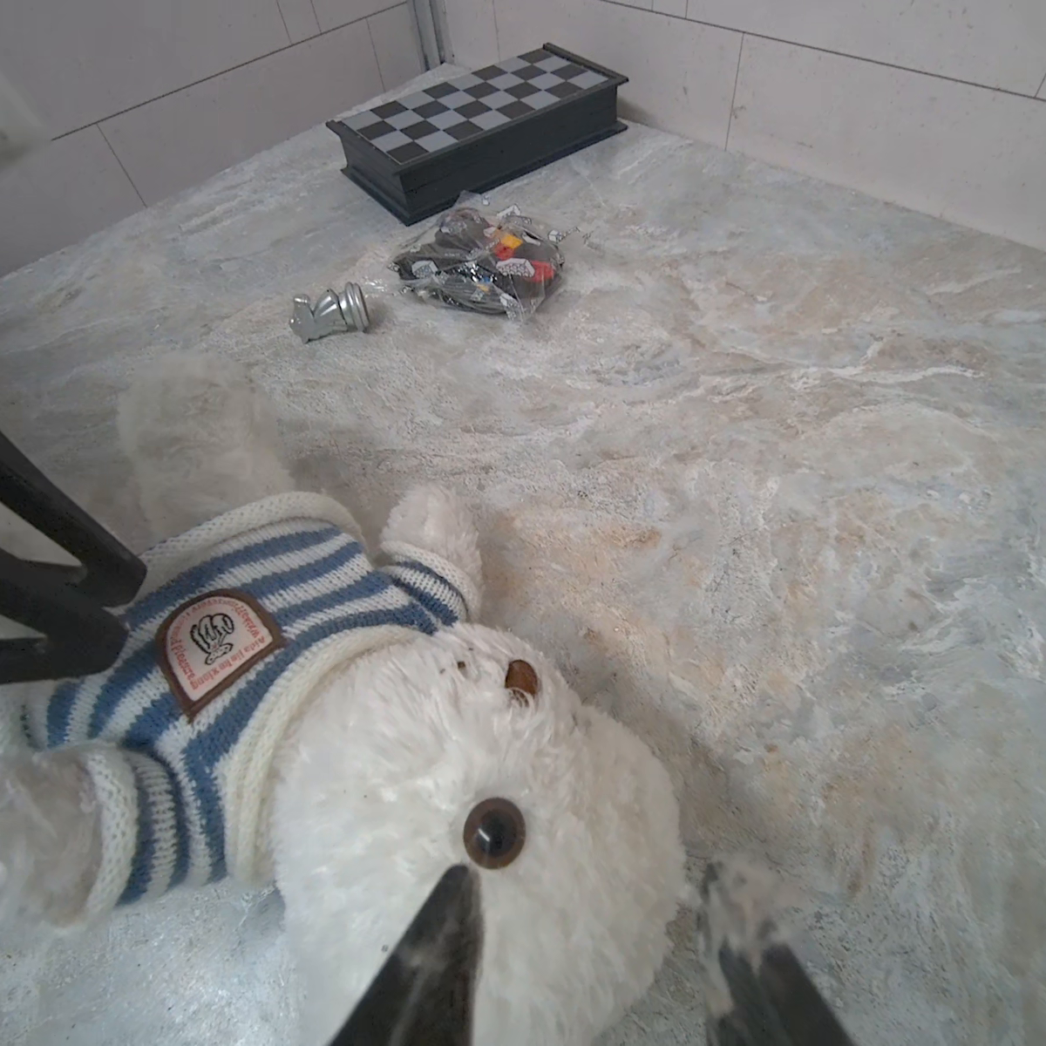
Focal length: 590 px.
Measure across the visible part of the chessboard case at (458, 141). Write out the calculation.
Physical span ≈ 26.5 cm
Edges: (351, 179), (627, 81)
Apparent span = √((627 - 351)² + (179 - 81)²) = 293 px
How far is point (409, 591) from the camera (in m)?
0.234
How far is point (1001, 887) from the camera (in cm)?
22.3
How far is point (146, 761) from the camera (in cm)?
17.1
